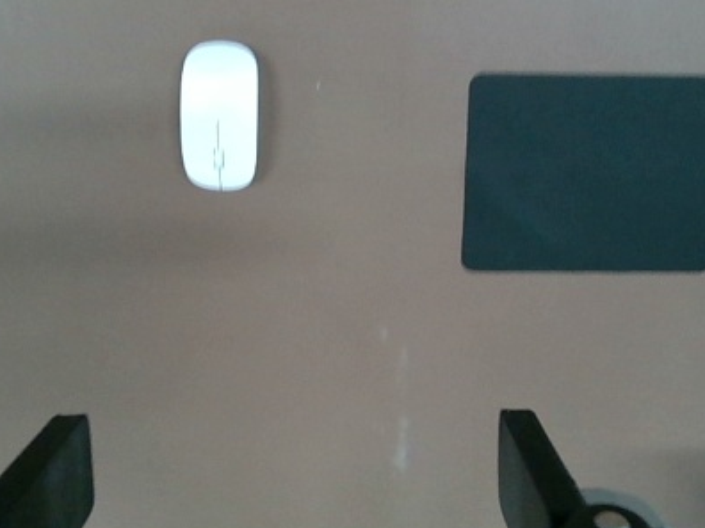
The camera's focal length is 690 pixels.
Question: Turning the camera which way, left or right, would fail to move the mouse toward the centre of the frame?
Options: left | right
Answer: right

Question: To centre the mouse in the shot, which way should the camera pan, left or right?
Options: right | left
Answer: left

